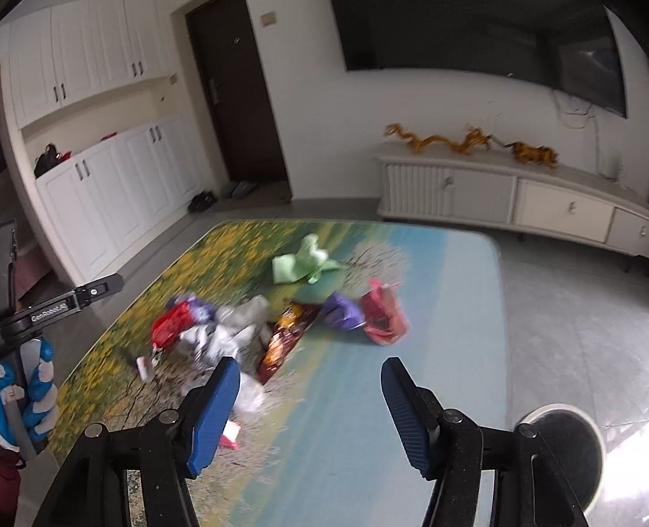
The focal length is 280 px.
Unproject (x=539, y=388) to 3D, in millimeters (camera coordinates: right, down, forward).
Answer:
(650, 343, 570)

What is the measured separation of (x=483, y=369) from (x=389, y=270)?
0.190m

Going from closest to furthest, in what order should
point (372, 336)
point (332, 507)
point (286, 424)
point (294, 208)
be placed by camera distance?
point (332, 507) → point (286, 424) → point (372, 336) → point (294, 208)

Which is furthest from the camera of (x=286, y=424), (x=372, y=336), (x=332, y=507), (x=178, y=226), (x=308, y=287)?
(x=178, y=226)

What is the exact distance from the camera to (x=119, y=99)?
5.157 feet

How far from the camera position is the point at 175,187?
6.910 ft

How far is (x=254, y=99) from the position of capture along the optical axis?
198.2cm

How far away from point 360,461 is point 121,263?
7.117 feet

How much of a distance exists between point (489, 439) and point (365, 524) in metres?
0.157

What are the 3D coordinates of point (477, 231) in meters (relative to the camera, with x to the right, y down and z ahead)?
(0.788, -0.184, 1.260)

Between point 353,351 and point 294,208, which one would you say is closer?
point 353,351

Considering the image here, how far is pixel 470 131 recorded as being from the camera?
104.8 centimetres

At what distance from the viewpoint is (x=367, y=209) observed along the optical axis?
1565 millimetres

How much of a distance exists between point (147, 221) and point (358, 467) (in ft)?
7.519

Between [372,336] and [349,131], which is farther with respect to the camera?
[349,131]

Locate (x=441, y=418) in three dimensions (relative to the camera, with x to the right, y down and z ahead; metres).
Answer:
(0.038, 0.047, 0.071)

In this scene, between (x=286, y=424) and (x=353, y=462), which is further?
(x=286, y=424)

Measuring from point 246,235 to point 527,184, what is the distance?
1139 millimetres

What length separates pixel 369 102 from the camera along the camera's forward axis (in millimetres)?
1212

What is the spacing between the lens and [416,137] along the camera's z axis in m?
1.158

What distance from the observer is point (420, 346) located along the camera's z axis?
26.6 cm

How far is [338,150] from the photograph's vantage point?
1.445 metres

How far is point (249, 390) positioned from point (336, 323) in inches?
4.05
